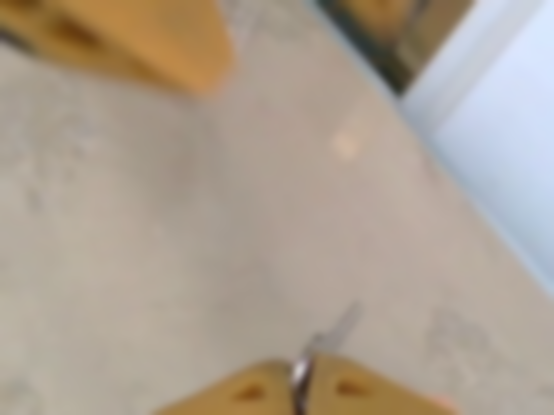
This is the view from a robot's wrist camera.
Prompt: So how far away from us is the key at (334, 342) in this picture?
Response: About 413 mm.

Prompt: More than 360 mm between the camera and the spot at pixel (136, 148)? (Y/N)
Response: Y.

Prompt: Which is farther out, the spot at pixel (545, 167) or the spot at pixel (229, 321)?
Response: It would be the spot at pixel (545, 167).

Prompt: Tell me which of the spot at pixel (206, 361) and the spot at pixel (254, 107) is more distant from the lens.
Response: The spot at pixel (254, 107), I'd say.

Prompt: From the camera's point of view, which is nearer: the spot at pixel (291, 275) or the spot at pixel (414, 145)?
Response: It looks like the spot at pixel (291, 275) is nearer.

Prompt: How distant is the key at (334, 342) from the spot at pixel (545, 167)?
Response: The distance is about 365 mm.

